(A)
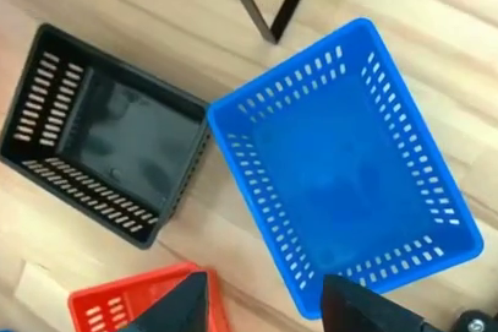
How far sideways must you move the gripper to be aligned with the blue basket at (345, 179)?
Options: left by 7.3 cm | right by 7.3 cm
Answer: right by 7.3 cm
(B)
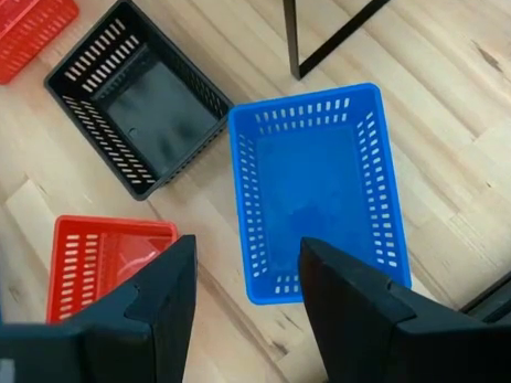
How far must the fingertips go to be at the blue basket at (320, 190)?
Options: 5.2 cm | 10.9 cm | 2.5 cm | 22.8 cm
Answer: 22.8 cm
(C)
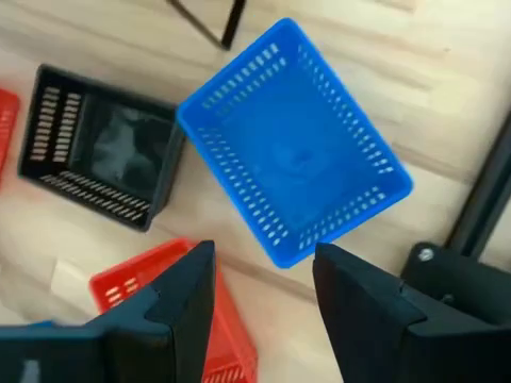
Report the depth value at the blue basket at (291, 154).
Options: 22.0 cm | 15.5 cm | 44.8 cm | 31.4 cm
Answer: 31.4 cm
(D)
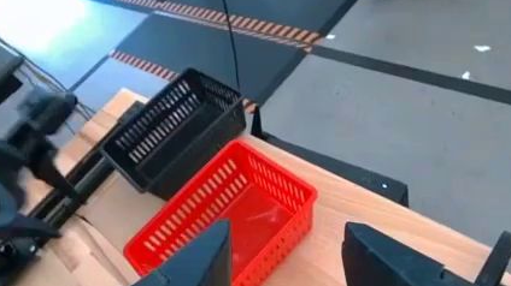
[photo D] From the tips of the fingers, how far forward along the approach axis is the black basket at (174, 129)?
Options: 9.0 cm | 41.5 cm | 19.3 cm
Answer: 41.5 cm
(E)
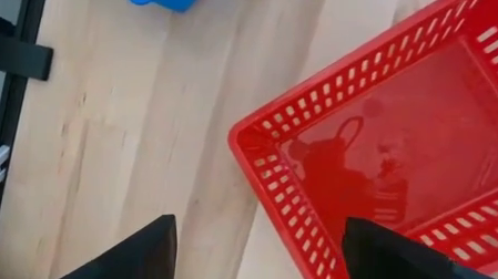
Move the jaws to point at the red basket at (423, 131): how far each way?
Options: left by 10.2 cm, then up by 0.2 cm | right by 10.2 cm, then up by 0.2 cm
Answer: right by 10.2 cm, then up by 0.2 cm
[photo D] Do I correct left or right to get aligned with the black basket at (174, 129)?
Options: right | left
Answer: left
